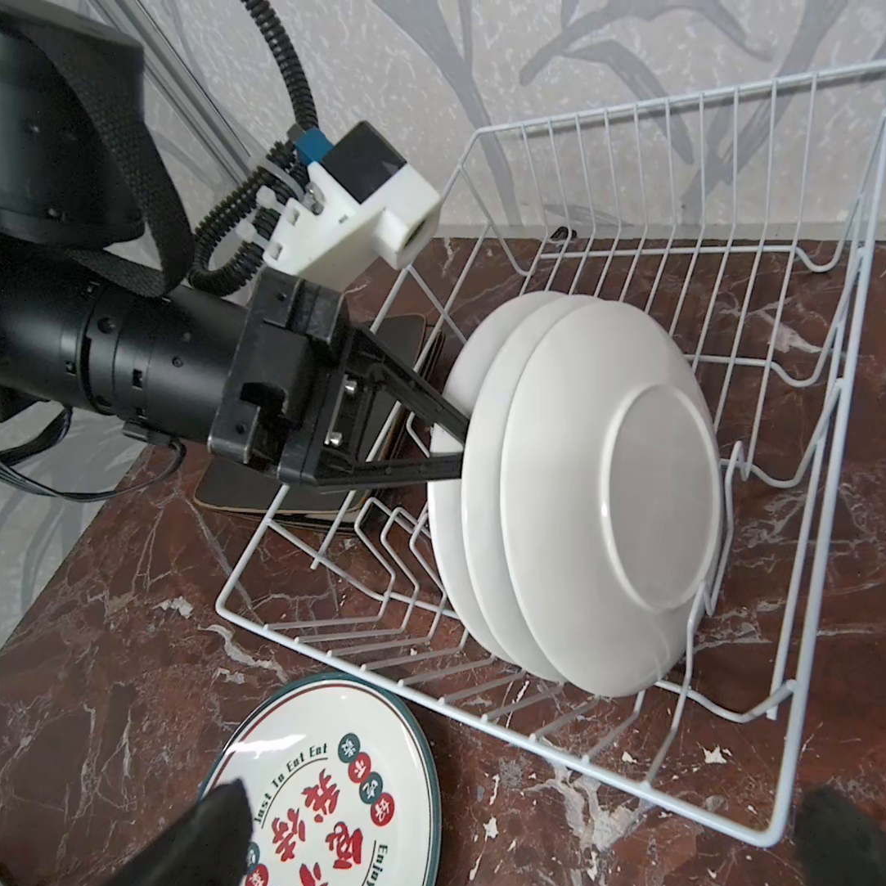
1. What's the spacing between the jaw tips and the round white plate at pixel (x=609, y=485) in metres? Tell me briefly.
Looks like 0.172 m.
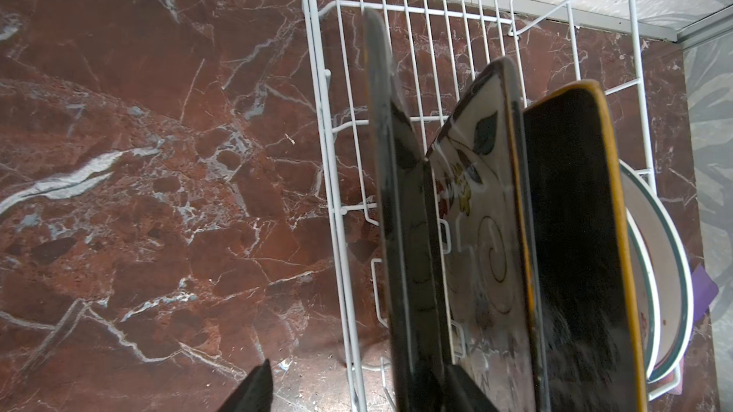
2. What's the spacing between the jaw tips and the rack at pixel (x=483, y=11) in metres? Tell me briefly.
Looks like 0.446 m.
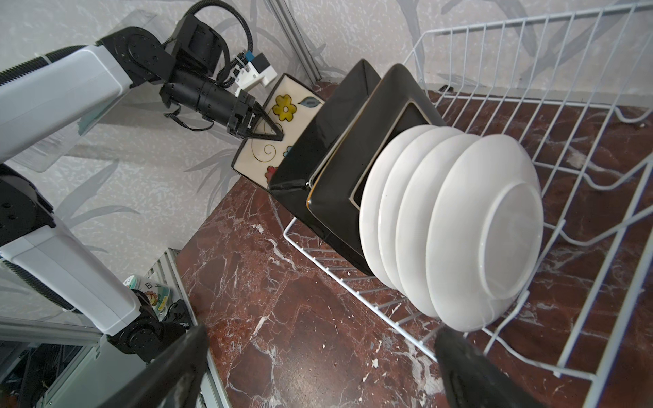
3. What's the spacing between the jaw tips and the outermost round plate at pixel (x=486, y=227) in metres? Tell me briefly.
Looks like 0.191 m.
